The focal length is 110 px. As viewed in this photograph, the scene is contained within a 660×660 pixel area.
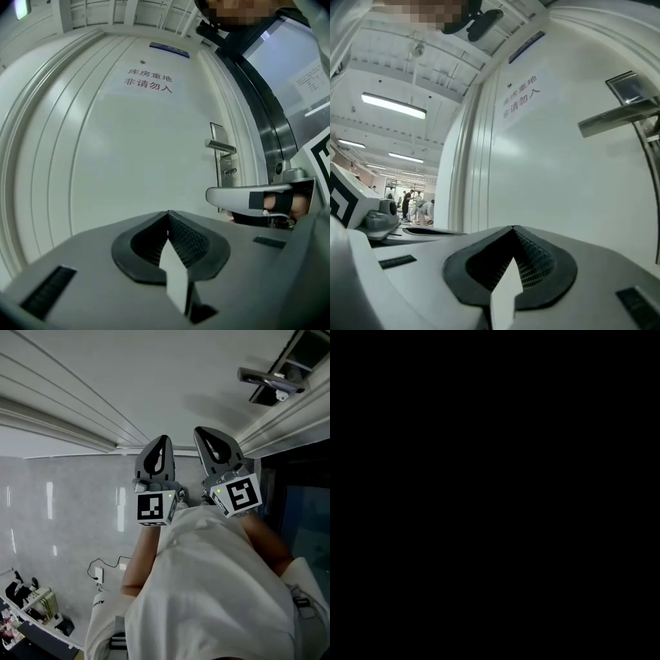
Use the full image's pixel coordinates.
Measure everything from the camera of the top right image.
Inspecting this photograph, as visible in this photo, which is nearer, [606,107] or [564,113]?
[606,107]

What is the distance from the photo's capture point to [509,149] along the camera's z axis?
1.158ft

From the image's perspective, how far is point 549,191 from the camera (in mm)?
201

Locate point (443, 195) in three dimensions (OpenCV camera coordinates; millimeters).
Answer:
(-471, 260, 941)

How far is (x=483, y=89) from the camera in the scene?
0.882m

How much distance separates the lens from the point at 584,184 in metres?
0.145

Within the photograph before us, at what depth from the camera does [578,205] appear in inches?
5.68

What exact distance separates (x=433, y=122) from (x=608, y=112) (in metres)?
2.898

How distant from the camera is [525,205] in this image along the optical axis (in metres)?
0.246

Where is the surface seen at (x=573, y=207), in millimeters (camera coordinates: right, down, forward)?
(134, 75, 152)

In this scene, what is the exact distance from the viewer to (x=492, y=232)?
0.091 m

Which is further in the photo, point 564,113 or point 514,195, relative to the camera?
point 514,195

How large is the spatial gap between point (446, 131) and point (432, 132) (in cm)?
42.4

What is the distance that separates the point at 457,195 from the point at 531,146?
20.83 inches

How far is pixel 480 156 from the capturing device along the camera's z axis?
535 millimetres

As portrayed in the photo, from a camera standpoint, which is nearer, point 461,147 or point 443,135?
point 461,147

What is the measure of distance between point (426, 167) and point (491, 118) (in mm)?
5151

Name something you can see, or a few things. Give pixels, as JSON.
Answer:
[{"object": "handle", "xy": [620, 119]}]
